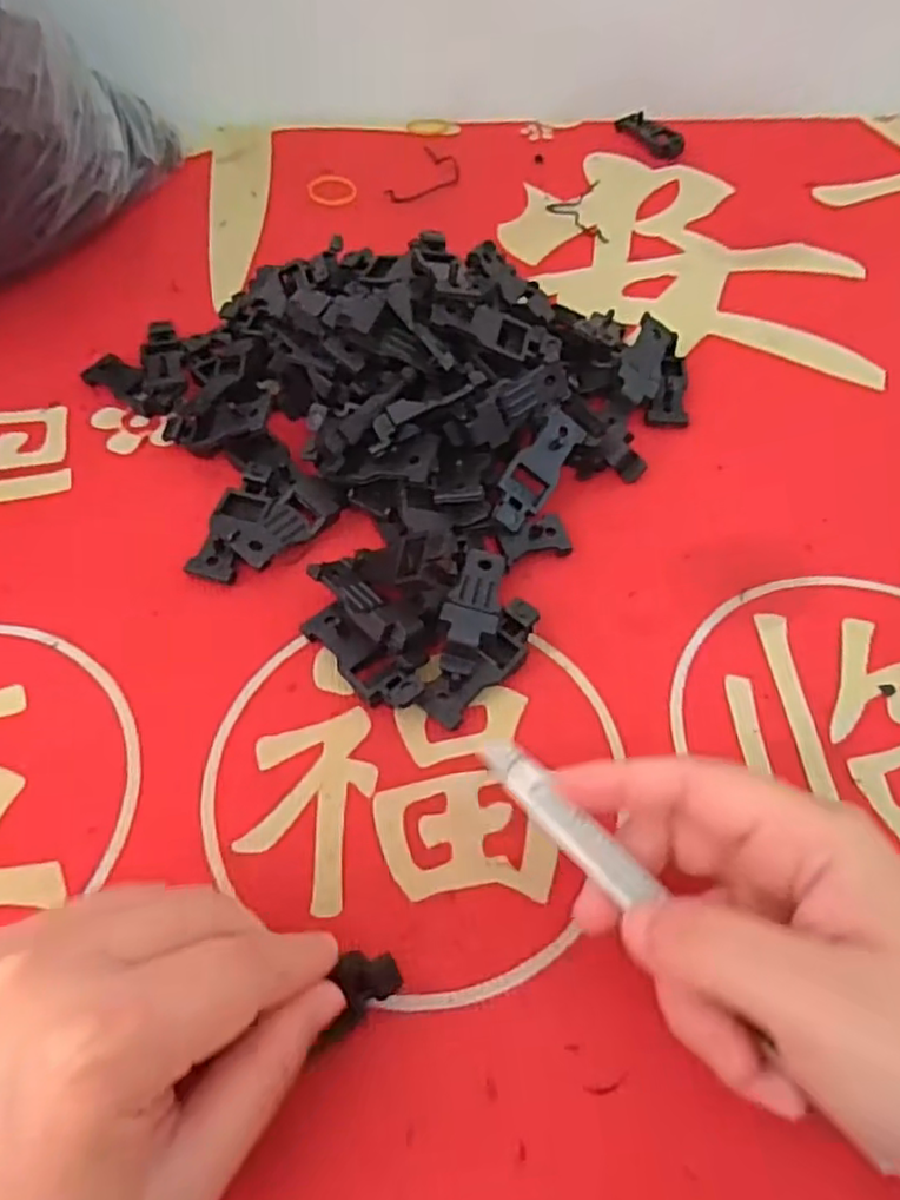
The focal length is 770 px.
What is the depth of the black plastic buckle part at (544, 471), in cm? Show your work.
Edges: (571, 418), (498, 524)
Actual size ≈ 5.4 cm
Size in pixels = √((571 − 498)² + (524 − 418)²) = 129 px
Distance from the camera = focal length × actual size ÷ size in pixels = 770 × 5.4 ÷ 129 = 32.2 cm
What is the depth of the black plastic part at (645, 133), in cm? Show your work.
Edges: (619, 118), (682, 154)
Actual size ≈ 4.9 cm
Size in pixels = √((682 − 619)² + (154 − 118)²) = 73 px
Distance from the camera = focal length × actual size ÷ size in pixels = 770 × 4.9 ÷ 73 = 51.7 cm
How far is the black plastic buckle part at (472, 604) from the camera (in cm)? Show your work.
Edges: (486, 551), (463, 646)
Actual size ≈ 3.7 cm
Size in pixels = √((486 − 463)² + (646 − 551)²) = 98 px
Distance from the camera = focal length × actual size ÷ size in pixels = 770 × 3.7 ÷ 98 = 29.1 cm
